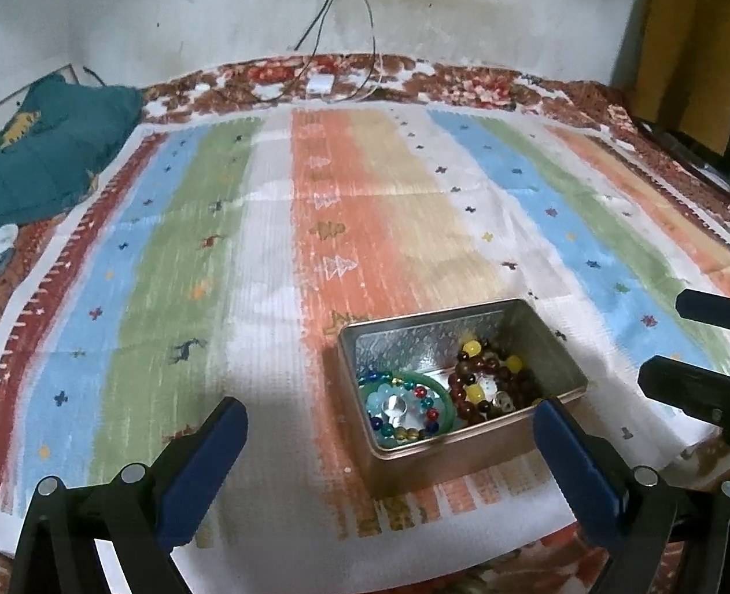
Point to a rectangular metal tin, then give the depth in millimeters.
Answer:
[444, 451], 171 millimeters

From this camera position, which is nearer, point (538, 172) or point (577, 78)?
point (538, 172)

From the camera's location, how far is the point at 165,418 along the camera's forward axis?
0.747ft

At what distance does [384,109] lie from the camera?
755 mm

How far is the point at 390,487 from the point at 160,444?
16.7cm

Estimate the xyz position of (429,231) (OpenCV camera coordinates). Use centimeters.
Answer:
(7.7, -7.9, 41.7)

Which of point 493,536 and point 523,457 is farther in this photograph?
point 523,457

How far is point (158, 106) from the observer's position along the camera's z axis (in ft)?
2.50

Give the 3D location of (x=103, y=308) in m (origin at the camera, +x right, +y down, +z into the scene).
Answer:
(-0.282, 0.011, 0.306)

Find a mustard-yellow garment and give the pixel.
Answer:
[696,30]

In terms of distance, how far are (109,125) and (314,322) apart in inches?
29.65

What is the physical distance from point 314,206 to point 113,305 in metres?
0.27

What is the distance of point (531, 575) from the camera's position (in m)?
0.16

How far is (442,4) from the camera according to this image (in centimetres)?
84.4

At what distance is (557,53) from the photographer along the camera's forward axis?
0.96 meters

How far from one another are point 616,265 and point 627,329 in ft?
0.43

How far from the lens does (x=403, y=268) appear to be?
14.39 inches

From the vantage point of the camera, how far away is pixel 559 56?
38.25 inches

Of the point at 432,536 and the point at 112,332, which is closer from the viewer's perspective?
the point at 432,536
